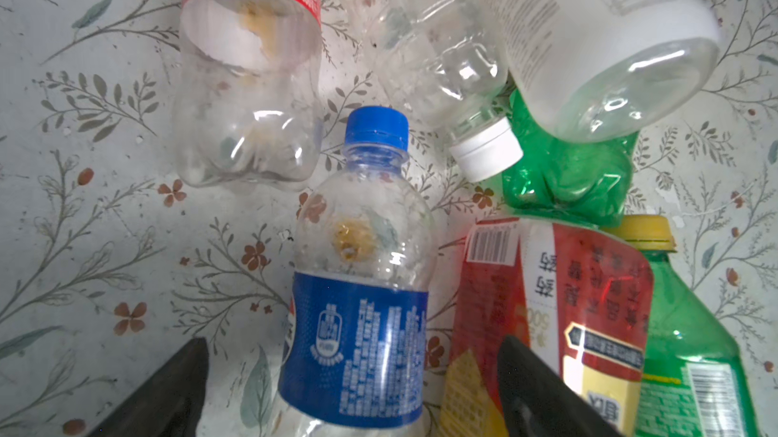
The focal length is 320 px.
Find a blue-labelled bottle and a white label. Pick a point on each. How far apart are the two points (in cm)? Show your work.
Blue-labelled bottle: pixel (346, 409), depth ≈ 10.4 cm
White label: pixel (712, 377), depth ≈ 13.6 cm
Offset across the image ≈ 15.5 cm
Depth offset = 13.6 − 10.4 = 3.2 cm
Distance = √(offset across the image² + depth offset²) = √(15.5² + 3.2²) = 15.8 cm
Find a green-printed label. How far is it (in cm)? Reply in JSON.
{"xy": [696, 405], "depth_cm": 13.4}
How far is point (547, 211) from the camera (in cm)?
16.3
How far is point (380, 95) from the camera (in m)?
0.194
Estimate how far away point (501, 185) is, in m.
0.200
